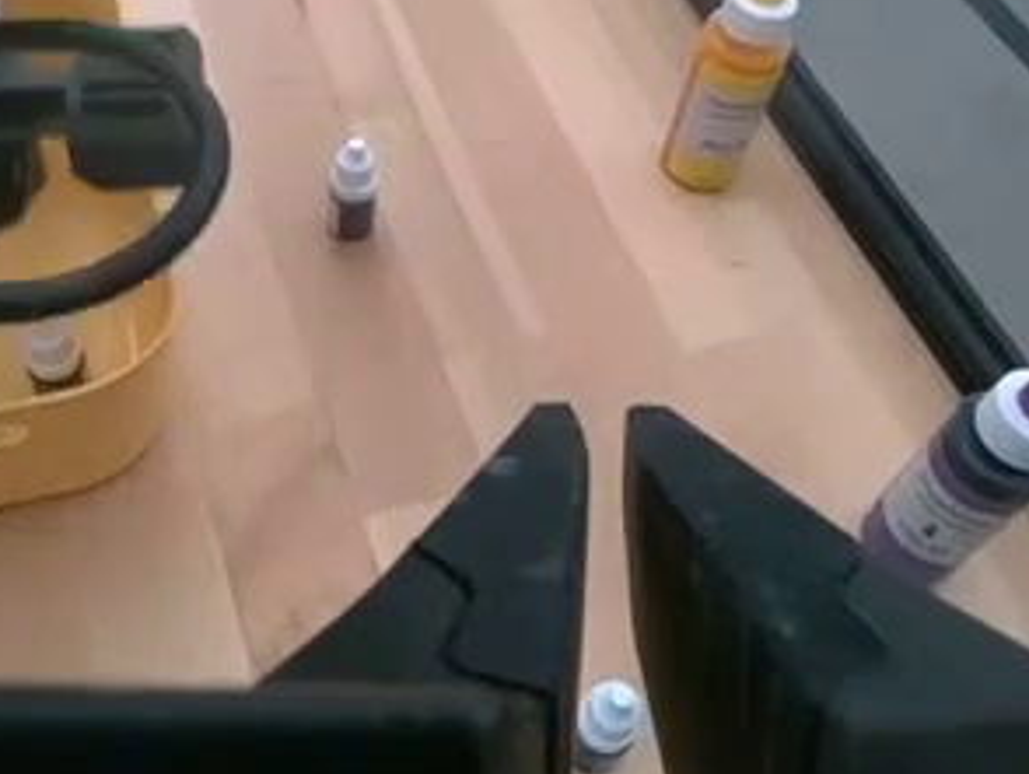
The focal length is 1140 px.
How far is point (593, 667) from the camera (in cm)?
36.5
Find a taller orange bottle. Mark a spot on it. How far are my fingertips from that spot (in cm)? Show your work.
Where the fingertips would meet: pixel (583, 487), depth: about 10.9 cm
Taller orange bottle: pixel (736, 64), depth: about 44.8 cm
Ahead = object depth - fingertip depth = 44.8 - 10.9 = 33.9 cm
Right of the fingertips: about 9.3 cm
Down from the fingertips: about -10.8 cm
Straight-line distance = sqrt(ahead^2 + right^2 + down^2) = sqrt(33.9^2 + 9.3^2 + (-10.8)^2) = 36.8 cm
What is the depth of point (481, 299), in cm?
45.1
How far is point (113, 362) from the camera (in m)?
0.408
